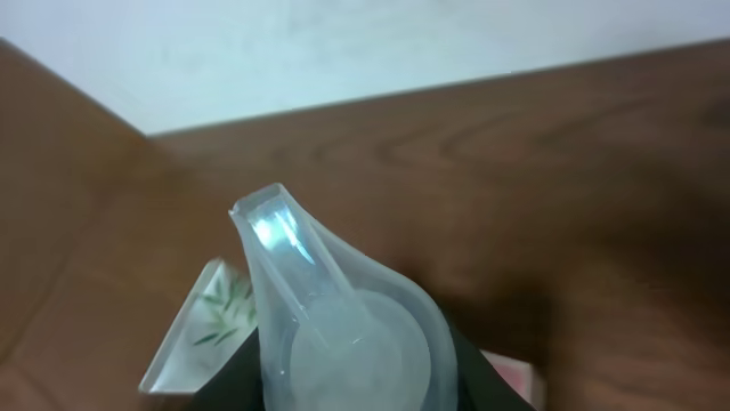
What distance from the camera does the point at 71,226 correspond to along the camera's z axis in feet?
2.685

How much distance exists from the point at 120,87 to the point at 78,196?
0.290 meters

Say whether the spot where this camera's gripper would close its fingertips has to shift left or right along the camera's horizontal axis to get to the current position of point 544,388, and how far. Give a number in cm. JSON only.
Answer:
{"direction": "right", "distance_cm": 14.1}

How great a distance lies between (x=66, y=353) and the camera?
0.626 m

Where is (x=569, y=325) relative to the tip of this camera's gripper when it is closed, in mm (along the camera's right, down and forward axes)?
(167, 63, 199)

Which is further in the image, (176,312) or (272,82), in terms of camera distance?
(272,82)

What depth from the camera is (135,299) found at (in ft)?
1.977

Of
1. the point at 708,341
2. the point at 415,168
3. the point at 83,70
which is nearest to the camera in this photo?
the point at 708,341

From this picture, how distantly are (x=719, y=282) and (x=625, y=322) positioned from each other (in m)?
0.067

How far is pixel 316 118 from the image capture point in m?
0.597

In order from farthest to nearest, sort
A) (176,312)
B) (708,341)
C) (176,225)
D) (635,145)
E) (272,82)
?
(176,225), (272,82), (176,312), (635,145), (708,341)

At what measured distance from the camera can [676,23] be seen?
341 millimetres

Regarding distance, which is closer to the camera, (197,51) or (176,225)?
(197,51)

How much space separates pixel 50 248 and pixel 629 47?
41.85 inches

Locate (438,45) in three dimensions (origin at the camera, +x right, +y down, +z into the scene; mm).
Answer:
(90, -186, 432)

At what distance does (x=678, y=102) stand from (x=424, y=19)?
25.6 cm

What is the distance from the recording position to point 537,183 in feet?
1.193

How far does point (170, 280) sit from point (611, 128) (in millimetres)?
620

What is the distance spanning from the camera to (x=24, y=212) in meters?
0.754

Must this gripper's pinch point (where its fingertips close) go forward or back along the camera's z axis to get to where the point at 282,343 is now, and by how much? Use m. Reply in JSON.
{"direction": "back", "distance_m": 0.019}

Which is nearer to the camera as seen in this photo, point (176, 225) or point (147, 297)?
point (147, 297)

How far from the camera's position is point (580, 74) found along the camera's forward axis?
1.306ft

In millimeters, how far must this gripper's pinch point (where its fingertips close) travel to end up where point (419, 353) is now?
20

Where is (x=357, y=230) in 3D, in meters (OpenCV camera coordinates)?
(-0.005, 0.031, 0.447)

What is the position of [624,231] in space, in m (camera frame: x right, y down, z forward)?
(0.220, 0.023, 0.307)

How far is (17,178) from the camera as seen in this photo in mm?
739

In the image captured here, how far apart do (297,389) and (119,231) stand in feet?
2.697
